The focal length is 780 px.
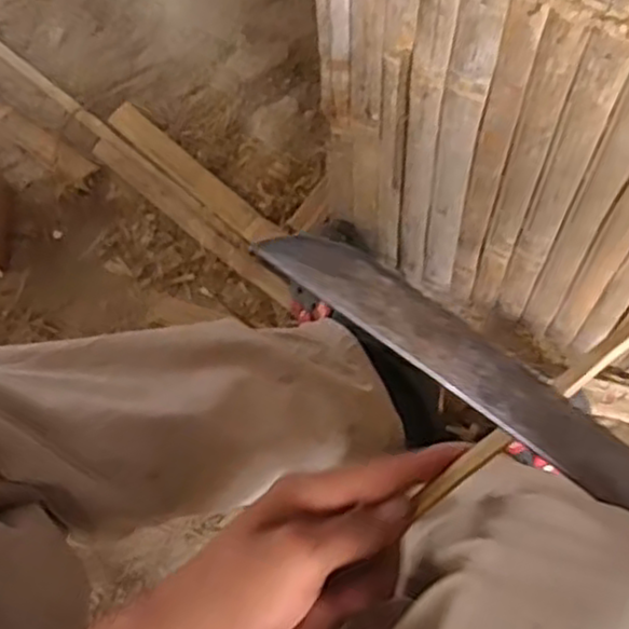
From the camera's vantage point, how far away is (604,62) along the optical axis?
1.509 feet

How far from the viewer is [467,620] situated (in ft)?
0.93

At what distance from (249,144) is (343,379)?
0.36m

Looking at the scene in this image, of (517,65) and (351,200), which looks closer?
(517,65)

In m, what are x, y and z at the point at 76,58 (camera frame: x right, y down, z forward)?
(-0.300, -0.323, 1.000)

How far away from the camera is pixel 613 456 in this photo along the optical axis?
1.102 ft

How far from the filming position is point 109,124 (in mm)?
952

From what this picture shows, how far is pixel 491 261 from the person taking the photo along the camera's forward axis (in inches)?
28.90

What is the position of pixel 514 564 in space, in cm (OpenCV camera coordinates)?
(7.3, 9.1, 27.9)

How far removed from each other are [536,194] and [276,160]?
377 millimetres

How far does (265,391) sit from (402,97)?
26.0 cm

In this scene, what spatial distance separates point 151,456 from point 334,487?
28.1 centimetres

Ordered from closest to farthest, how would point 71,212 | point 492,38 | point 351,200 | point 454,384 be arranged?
point 454,384 < point 492,38 < point 351,200 < point 71,212

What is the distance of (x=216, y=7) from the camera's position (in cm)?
98.8

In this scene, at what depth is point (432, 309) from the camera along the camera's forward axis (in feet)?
1.06

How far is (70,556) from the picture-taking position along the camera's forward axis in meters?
0.54

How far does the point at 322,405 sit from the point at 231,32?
544 mm

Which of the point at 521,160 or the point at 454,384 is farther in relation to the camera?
the point at 521,160

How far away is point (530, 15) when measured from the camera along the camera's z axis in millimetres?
463

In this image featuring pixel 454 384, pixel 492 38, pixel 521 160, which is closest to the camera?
pixel 454 384

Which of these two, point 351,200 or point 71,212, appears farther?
point 71,212

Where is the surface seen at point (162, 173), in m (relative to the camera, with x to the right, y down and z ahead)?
(-0.177, -0.165, 0.923)

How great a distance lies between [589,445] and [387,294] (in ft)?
0.36
